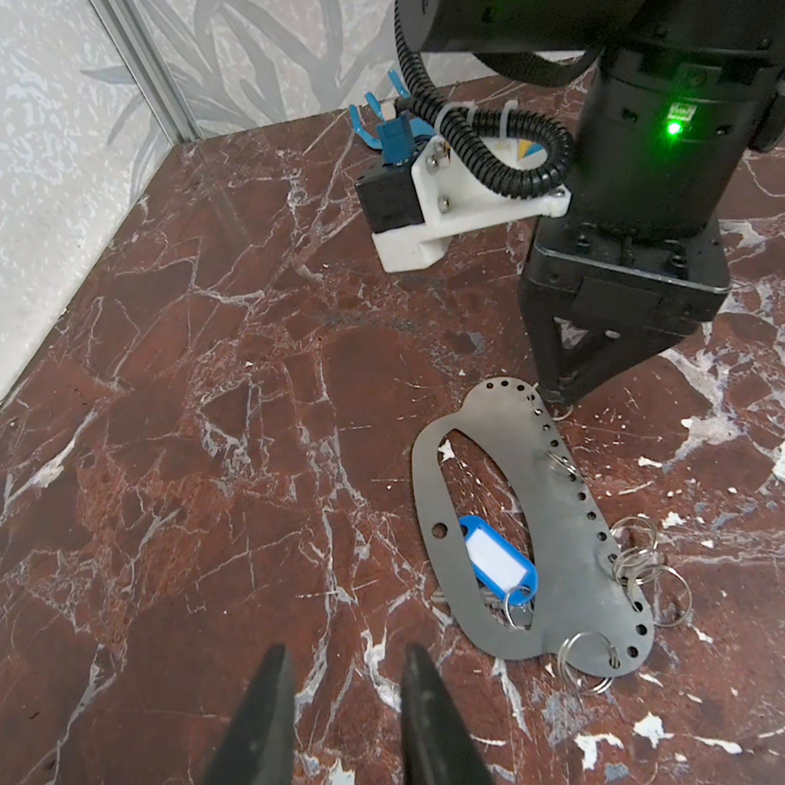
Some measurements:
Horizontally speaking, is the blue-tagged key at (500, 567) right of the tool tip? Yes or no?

Yes

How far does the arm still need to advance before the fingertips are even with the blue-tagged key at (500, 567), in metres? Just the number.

0.122

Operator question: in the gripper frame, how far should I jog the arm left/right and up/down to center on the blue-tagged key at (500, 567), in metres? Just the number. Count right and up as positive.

(0.076, -0.099)

